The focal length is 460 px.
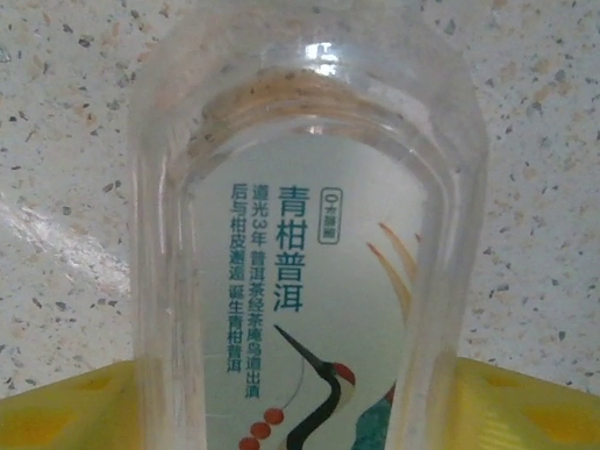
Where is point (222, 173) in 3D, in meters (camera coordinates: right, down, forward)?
(-0.011, -0.007, 0.062)

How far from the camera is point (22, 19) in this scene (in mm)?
102

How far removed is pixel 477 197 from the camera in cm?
12.5

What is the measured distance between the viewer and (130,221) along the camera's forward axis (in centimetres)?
11.6

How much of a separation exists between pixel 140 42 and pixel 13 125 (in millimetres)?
37

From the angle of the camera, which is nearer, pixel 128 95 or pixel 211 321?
pixel 211 321

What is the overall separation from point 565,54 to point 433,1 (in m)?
0.038

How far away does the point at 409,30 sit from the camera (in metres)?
0.109

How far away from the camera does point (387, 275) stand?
0.215ft

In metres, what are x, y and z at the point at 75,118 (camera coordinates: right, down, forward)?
(-0.055, -0.026, 0.109)

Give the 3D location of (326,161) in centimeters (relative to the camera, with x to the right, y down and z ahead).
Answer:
(0.4, -0.9, 6.2)

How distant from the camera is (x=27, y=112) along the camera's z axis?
107mm

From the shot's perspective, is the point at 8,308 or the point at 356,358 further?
the point at 8,308

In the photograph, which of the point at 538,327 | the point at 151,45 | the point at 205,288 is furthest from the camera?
the point at 538,327

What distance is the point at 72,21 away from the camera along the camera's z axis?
0.104 m

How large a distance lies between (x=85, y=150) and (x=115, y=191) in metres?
0.012

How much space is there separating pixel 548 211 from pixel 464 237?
0.083 ft

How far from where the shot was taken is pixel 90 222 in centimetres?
11.5

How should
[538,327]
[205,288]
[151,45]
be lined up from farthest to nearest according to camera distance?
[538,327] > [151,45] > [205,288]

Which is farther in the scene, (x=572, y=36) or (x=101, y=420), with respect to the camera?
(x=572, y=36)

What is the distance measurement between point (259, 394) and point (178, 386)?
0.013 metres

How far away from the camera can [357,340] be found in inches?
2.62

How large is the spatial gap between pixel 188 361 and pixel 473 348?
98mm
